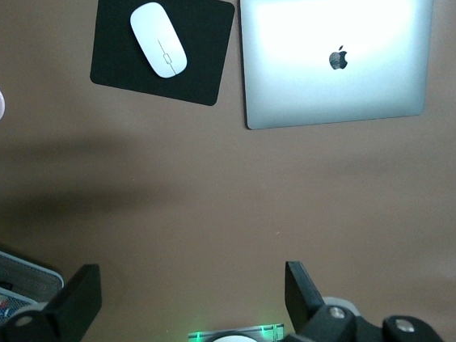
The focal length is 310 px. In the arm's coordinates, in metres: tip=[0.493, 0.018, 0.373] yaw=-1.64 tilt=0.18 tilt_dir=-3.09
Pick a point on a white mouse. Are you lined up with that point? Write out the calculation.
White mouse: pixel (151, 24)
Going straight down, the gripper lands at: (202, 129)
Offset right in the image: about -0.071 m
Offset up in the image: about 0.166 m
Image right, in the arm's axes = (cos(yaw), sin(yaw)) = (cos(-1.64), sin(-1.64)) = (-0.069, -0.998)
Image up, in the arm's axes = (-sin(yaw), cos(yaw)) = (0.998, -0.069)
Move = offset right * image right + offset up * image up = -0.071 * (-0.069, -0.998) + 0.166 * (0.998, -0.069) = (0.171, 0.059) m
Goal = tip + move = (0.493, 0.018) + (0.171, 0.059) = (0.664, 0.077) m
Length of the move = sqrt(0.171^2 + 0.059^2) = 0.181 m
Lined up (within 0.02 m)? 0.181 >= 0.02, so no
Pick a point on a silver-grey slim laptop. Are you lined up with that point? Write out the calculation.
Silver-grey slim laptop: pixel (338, 54)
Going straight down, the gripper lands at: (202, 129)
Offset right in the image: about 0.219 m
Offset up in the image: about 0.117 m
Image right, in the arm's axes = (cos(yaw), sin(yaw)) = (cos(-1.64), sin(-1.64)) = (-0.069, -0.998)
Image up, in the arm's axes = (-sin(yaw), cos(yaw)) = (0.998, -0.069)
Move = offset right * image right + offset up * image up = 0.219 * (-0.069, -0.998) + 0.117 * (0.998, -0.069) = (0.102, -0.227) m
Goal = tip + move = (0.493, 0.018) + (0.102, -0.227) = (0.595, -0.209) m
Length of the move = sqrt(0.102^2 + (-0.227)^2) = 0.249 m
Lined up (within 0.02 m)? 0.249 >= 0.02, so no
